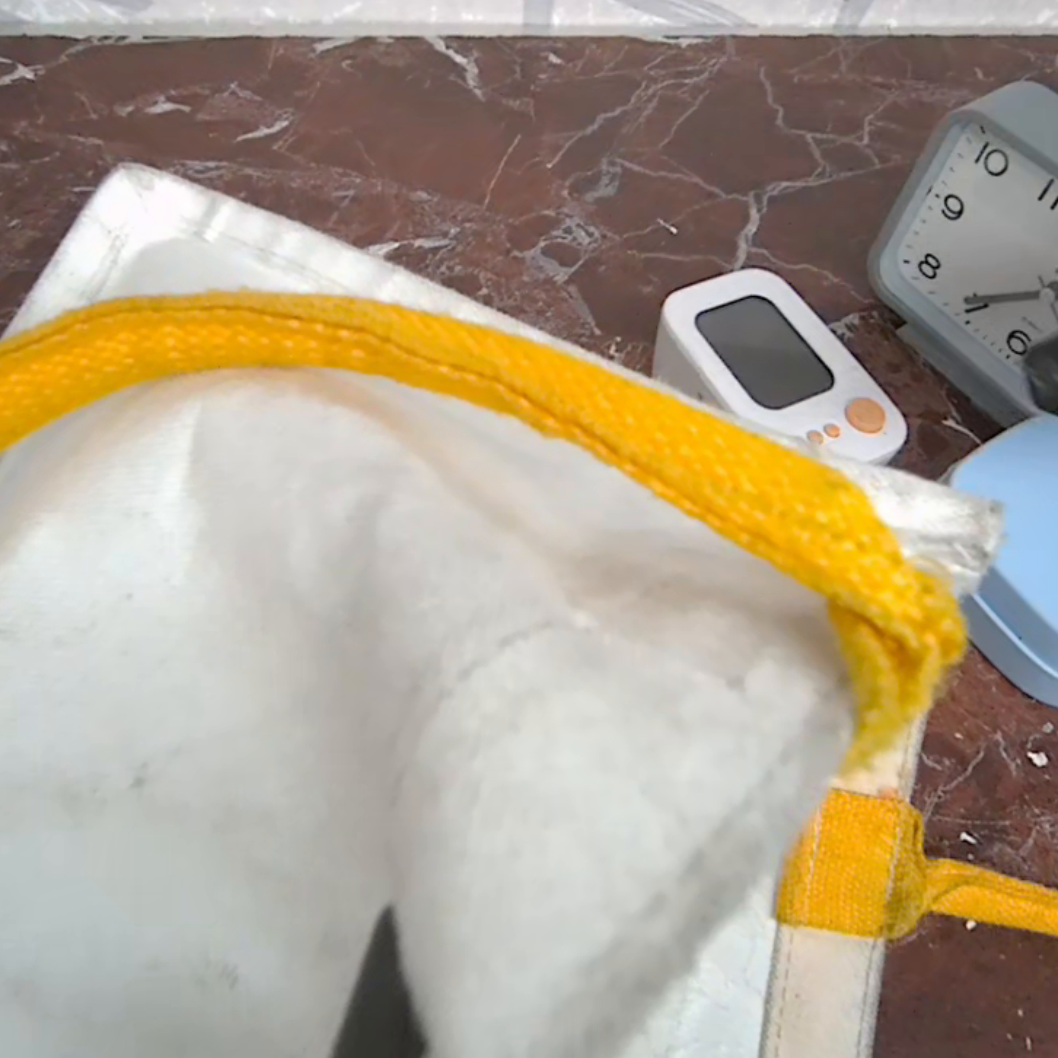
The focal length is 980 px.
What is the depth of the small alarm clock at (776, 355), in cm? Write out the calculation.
Real size ≈ 10.3 cm
Opposite edges: (663, 303), (899, 412)
Size in pixels = sqrt((899 - 663)^2 + (412 - 303)^2) = 260 px
Distance from the camera = focal length * real size / size in pixels = 980 * 10.3 / 260 = 38.8 cm
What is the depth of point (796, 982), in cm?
30.1
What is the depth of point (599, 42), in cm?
59.0
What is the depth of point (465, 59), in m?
0.58
